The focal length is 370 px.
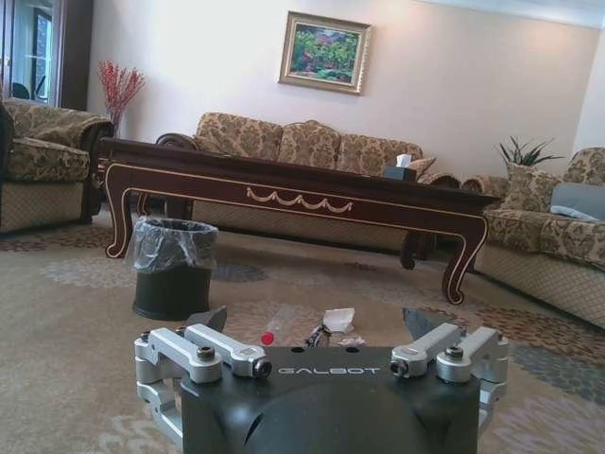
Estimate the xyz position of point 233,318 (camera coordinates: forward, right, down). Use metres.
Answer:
(1.131, -0.199, 0.271)

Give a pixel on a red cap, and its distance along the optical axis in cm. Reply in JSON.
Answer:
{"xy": [267, 340], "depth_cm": 94.4}

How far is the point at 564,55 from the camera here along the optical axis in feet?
11.618

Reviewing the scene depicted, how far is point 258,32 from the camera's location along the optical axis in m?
3.458

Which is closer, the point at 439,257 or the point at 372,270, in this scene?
the point at 372,270

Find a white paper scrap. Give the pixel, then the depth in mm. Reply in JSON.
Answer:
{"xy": [338, 319], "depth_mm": 1165}

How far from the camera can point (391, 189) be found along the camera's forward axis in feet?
5.176

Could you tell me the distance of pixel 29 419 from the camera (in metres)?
0.587

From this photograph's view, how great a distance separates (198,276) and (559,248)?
1.582 m

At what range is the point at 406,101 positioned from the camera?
3.560 meters

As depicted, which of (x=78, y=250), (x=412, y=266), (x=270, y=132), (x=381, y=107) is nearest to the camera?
(x=78, y=250)

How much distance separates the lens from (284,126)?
132.94 inches

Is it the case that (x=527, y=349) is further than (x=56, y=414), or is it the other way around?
(x=527, y=349)

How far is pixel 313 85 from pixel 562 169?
255.6cm

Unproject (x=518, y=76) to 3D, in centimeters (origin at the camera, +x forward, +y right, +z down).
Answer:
(354.8, 213.3, -148.6)

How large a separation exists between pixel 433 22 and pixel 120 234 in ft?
11.225

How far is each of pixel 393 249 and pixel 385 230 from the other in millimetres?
178

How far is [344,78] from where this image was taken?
3522 mm

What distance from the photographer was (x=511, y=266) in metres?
2.048
